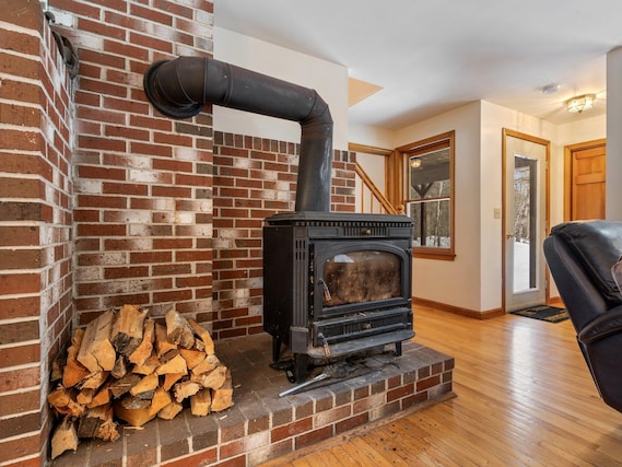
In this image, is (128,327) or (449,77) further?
(449,77)

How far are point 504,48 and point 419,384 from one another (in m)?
2.39

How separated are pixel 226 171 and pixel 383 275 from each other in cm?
117

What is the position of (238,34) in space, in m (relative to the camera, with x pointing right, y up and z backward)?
(-0.48, 1.33, -2.24)

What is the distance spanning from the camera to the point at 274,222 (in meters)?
1.75

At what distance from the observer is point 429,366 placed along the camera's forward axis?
5.72 feet

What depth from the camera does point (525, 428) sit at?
150 centimetres

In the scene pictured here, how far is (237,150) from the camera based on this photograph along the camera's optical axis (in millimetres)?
2189

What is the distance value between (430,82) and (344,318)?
7.96 ft

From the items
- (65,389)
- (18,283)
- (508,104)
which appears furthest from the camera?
(508,104)

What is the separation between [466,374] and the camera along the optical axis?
6.79ft

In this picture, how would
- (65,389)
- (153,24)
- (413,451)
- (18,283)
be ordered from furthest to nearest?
(153,24), (413,451), (65,389), (18,283)

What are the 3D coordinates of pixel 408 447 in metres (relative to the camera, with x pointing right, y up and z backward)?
(0.40, -0.88, -1.38)

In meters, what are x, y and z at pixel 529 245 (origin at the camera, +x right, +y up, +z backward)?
(2.59, -0.14, -3.97)

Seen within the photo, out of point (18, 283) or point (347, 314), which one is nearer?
point (18, 283)

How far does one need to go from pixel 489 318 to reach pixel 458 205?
4.05ft

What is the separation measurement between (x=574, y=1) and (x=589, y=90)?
158 centimetres

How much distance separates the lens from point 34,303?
95 cm

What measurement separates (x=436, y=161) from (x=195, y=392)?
147 inches

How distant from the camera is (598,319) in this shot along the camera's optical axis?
1300 mm

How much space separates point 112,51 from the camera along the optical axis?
1524 mm

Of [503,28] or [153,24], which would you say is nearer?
[153,24]

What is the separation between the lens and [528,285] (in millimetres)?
3923
